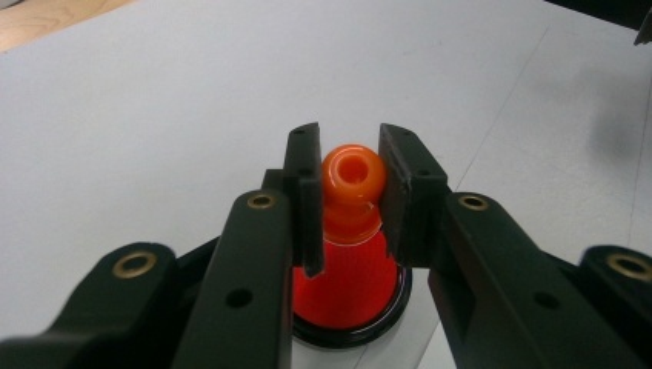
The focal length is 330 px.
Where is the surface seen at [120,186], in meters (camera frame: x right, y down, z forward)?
(-0.105, 0.002, 0.170)

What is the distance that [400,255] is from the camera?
8.4 cm

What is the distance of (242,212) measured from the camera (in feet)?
0.23

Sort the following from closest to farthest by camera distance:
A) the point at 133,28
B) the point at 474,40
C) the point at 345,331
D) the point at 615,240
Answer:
the point at 345,331, the point at 615,240, the point at 133,28, the point at 474,40

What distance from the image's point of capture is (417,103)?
0.771ft

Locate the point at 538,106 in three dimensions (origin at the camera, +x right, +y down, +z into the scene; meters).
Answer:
(0.160, -0.058, 0.247)

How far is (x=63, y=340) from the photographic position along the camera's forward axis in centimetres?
3.7

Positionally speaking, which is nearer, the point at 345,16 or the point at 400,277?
the point at 400,277

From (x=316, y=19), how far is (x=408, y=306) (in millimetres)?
249

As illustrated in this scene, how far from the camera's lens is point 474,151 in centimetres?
21.2

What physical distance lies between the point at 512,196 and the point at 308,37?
19.4 cm

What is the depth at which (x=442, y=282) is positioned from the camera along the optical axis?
2.94 inches

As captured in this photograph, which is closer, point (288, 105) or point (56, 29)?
point (288, 105)

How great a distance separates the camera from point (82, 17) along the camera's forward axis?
0.940ft

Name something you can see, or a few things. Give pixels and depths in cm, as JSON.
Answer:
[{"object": "orange stamp", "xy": [352, 176], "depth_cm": 10.1}]

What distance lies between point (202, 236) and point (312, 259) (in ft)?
0.31

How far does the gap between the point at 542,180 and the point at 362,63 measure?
149mm

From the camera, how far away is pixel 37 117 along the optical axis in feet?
0.63
